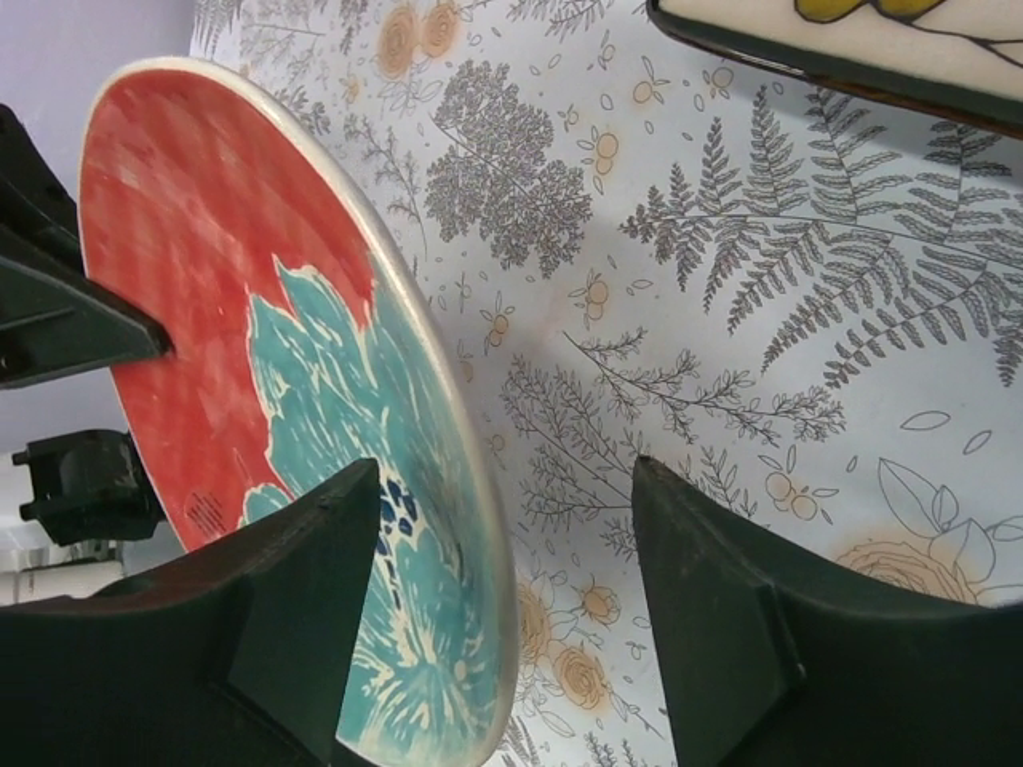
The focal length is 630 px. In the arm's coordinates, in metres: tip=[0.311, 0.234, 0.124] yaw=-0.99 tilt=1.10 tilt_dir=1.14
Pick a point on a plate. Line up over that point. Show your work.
Plate: pixel (307, 366)
Spot straight below the gripper: (506, 471)
Gap right in the image: about -0.060 m
Gap up in the image: about 0.025 m
Image right, in the arm's axes = (cos(yaw), sin(yaw)) = (cos(-0.99), sin(-0.99)) = (0.549, -0.836)
Image up, in the arm's axes = (-sin(yaw), cos(yaw)) = (0.836, 0.549)
Move = gap right * image right + gap up * image up = -0.060 * (0.549, -0.836) + 0.025 * (0.836, 0.549) = (-0.012, 0.064) m
Goal = tip + move = (0.311, 0.234) + (-0.012, 0.064) = (0.299, 0.298) m
Distance to move = sqrt((-0.012)^2 + 0.064^2) = 0.065 m
Lined up before the move (within 0.02 m)? 0.065 >= 0.02, so no
